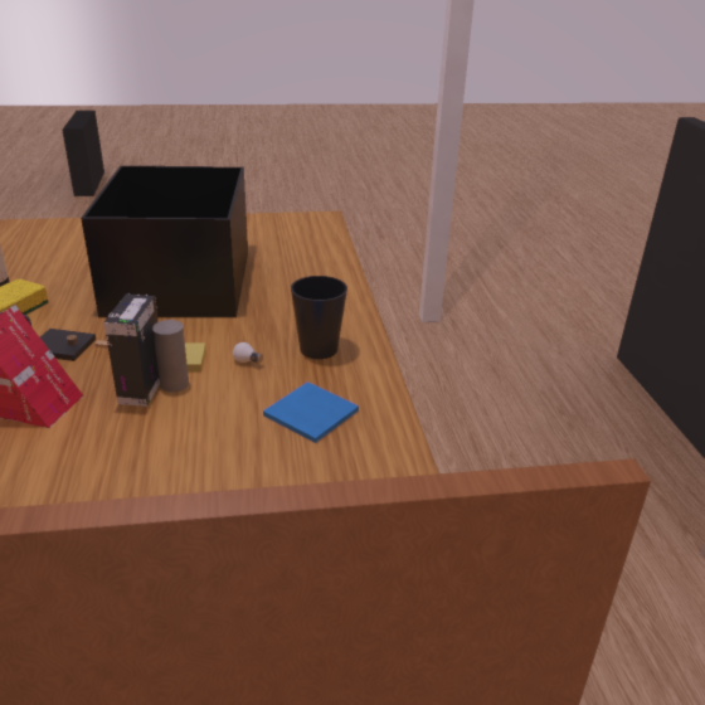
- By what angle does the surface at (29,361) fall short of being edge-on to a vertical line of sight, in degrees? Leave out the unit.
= 31
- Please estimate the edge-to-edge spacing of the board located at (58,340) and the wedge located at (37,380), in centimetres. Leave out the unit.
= 6.9
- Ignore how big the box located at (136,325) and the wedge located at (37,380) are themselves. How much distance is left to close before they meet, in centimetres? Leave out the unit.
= 5.2
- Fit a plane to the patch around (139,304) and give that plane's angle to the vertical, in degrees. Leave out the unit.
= 89
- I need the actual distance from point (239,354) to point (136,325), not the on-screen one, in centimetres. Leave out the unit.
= 17.8
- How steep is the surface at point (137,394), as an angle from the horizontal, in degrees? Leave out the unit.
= 90
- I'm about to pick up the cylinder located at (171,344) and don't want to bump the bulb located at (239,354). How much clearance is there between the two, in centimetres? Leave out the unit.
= 7.3
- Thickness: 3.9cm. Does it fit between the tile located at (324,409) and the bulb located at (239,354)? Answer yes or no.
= Yes.
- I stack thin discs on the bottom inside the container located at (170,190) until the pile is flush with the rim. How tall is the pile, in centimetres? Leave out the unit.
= 16.1
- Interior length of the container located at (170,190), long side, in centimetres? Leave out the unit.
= 24.8
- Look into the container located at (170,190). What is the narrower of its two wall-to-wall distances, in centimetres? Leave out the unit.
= 20.8
